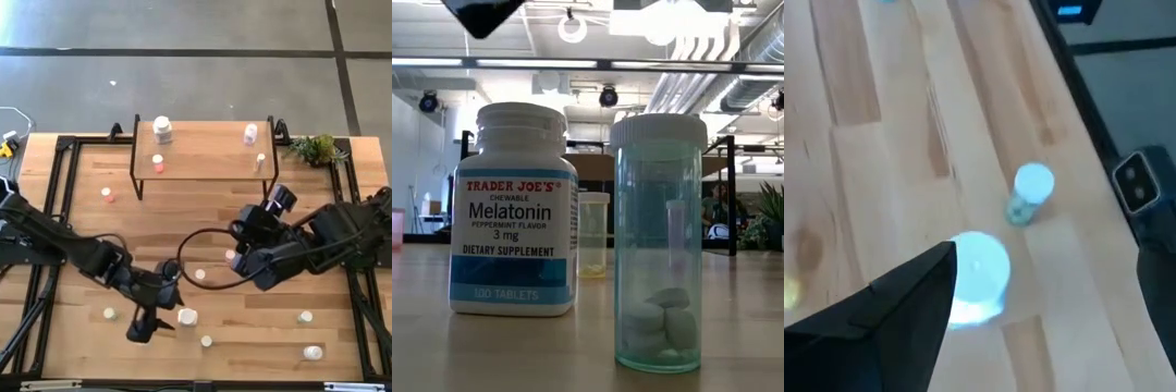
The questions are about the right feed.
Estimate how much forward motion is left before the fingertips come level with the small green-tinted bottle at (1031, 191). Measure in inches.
5.1 in.
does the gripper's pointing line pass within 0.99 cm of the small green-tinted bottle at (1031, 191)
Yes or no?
No.
